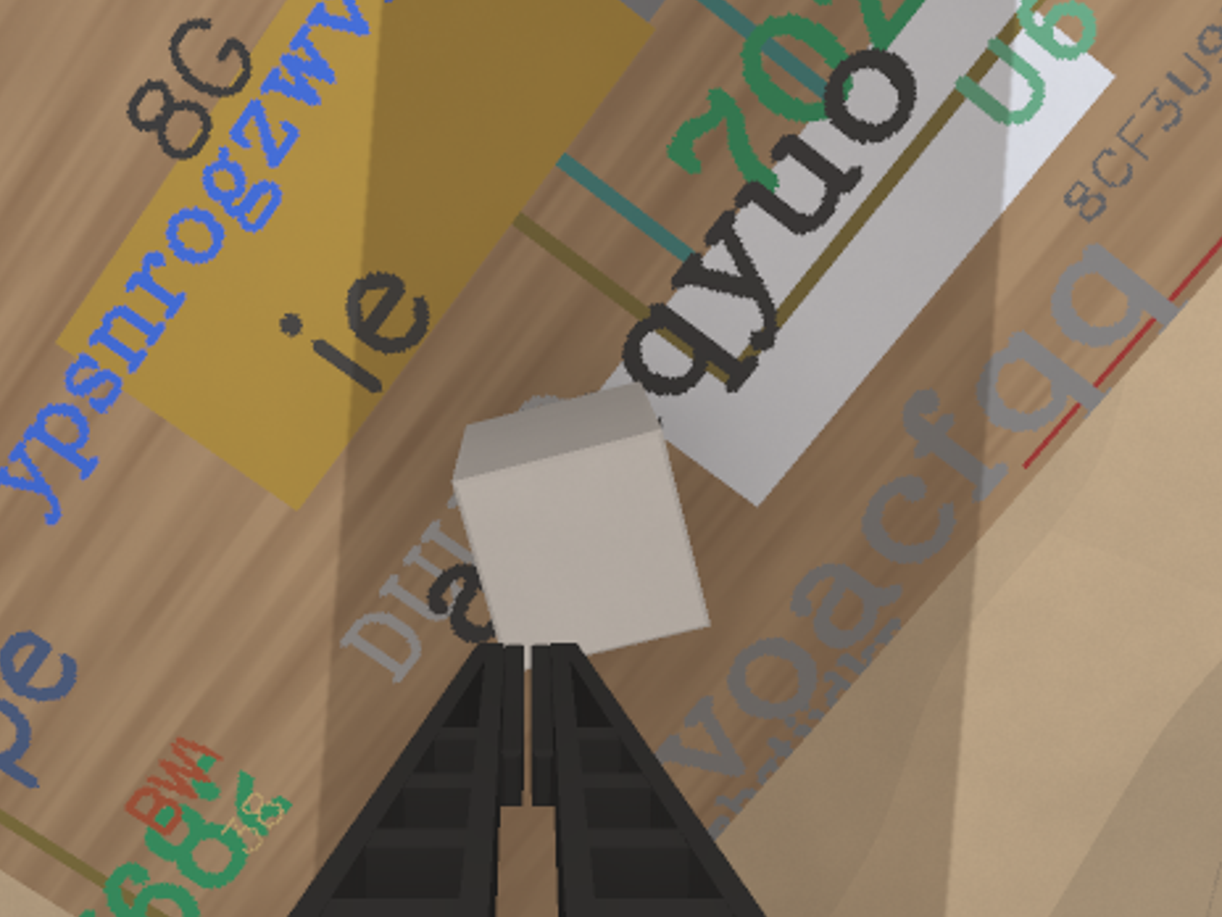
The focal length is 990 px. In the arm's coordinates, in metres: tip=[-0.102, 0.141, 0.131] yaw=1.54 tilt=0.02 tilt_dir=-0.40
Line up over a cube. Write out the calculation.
Cube: pixel (578, 525)
Where the gripper would land: (530, 527)
Gap right in the image ≈ 0.008 m
Gap up in the image ≈ 0.000 m
Image right, in the arm's axes = (cos(yaw), sin(yaw)) = (cos(1.54), sin(1.54)) = (0.031, 1.000)
Image up, in the arm's axes = (-sin(yaw), cos(yaw)) = (-1.000, 0.031)
Move = gap right × image right + gap up × image up = 0.008 × (0.031, 1.000) + 0.000 × (-1.000, 0.031) = (0.000, 0.008) m
Goal = tip + move = (-0.102, 0.141) + (0.000, 0.008) = (-0.102, 0.149) m
Distance to move = √(0.000² + 0.008²) = 0.008 m
Already lined up (within 0.02 m)? 0.008 < 0.02, so yes
